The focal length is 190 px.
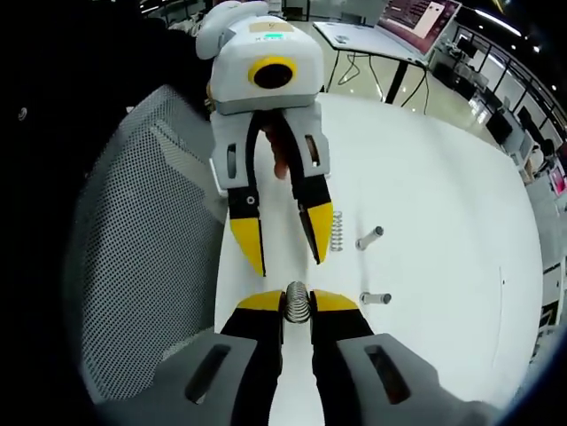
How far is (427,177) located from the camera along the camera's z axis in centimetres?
28.9

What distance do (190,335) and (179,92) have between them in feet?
1.052

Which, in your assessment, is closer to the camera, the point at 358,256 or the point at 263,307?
the point at 263,307

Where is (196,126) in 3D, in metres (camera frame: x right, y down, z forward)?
(-0.131, -0.118, 0.219)

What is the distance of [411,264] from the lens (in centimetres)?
22.1

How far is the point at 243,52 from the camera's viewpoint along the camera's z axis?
0.067 m

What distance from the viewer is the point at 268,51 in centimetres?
6.9

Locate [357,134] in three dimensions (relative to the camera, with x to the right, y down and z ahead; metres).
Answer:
(0.131, -0.150, 0.328)

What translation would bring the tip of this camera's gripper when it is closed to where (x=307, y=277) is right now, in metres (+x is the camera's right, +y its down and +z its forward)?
(0.018, 0.019, 0.093)

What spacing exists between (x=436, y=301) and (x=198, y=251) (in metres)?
0.355

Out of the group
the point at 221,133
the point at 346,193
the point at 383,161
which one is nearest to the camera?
the point at 221,133

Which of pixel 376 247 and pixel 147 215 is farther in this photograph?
pixel 376 247

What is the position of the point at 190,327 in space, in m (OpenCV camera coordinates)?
(-0.132, 0.152, 0.186)

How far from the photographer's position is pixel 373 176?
285 millimetres

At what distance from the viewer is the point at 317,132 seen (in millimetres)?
138

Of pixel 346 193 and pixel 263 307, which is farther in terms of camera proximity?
pixel 346 193

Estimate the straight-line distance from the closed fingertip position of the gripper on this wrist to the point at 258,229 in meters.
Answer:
0.057

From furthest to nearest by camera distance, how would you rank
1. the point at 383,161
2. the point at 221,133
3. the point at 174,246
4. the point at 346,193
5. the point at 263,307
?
the point at 383,161 > the point at 346,193 > the point at 174,246 > the point at 221,133 > the point at 263,307

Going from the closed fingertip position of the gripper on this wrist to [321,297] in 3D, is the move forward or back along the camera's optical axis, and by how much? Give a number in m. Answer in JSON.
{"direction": "back", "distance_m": 0.025}

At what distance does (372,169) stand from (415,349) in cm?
29.6

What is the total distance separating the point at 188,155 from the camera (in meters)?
0.213

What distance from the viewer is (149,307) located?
5.59 inches

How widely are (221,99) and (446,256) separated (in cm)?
35.7

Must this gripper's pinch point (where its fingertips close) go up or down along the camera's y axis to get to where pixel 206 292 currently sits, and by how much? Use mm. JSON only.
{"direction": "down", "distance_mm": 53}

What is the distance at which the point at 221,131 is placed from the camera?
0.121m

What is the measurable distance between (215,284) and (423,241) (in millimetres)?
322

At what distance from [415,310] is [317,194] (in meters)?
0.221
